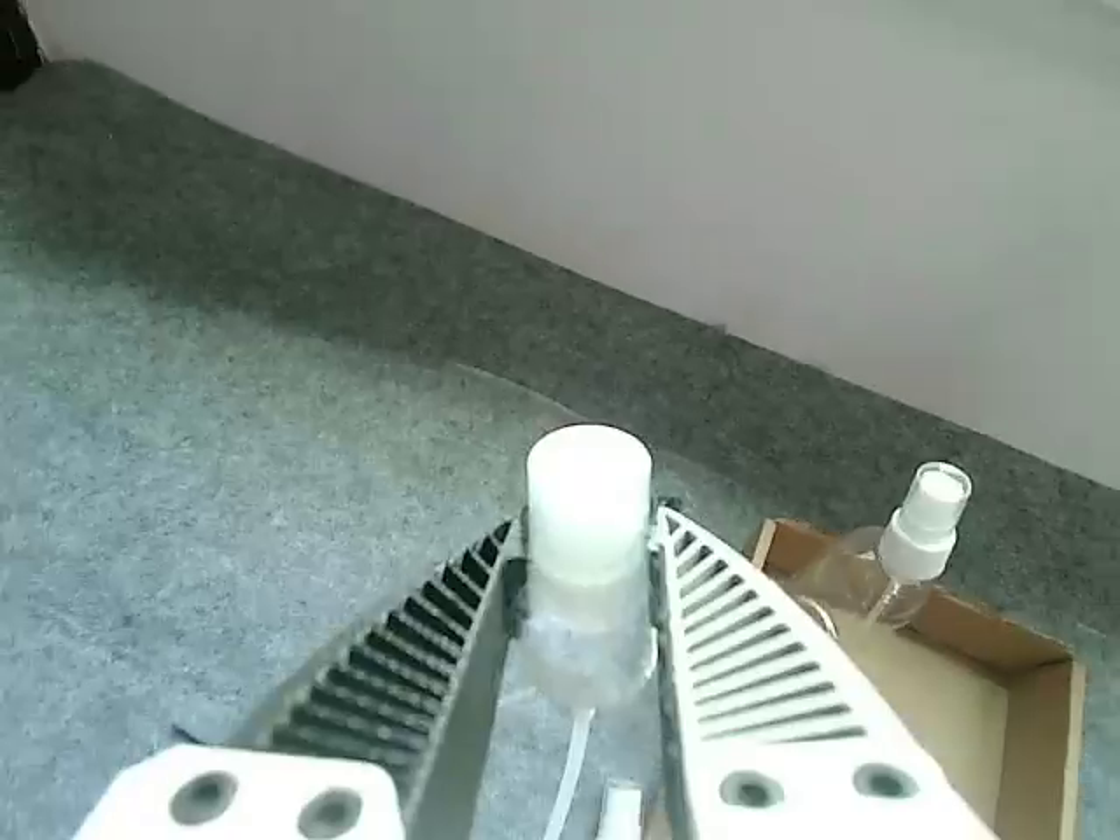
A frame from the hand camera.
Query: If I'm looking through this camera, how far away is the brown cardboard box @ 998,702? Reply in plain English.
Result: The brown cardboard box @ 998,702 sits about 38.5 centimetres away.
